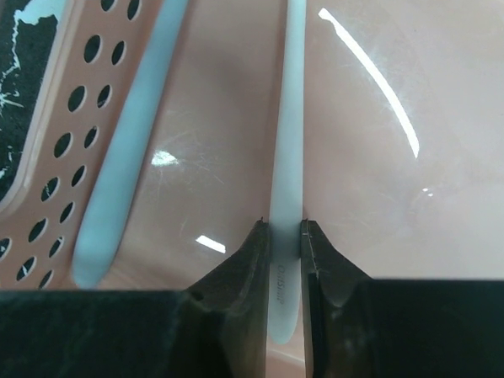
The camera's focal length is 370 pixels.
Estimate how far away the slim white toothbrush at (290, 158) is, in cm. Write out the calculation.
True size ≈ 1.1 cm
Edges: (274, 158), (302, 158)
Size in pixels = 302 - 274 = 28 px
Distance from the camera = focal length · true size / size in pixels = 370 · 1.1 / 28 = 14.5 cm
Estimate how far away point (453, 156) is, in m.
0.15
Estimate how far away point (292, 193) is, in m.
0.14
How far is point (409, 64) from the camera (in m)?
0.14
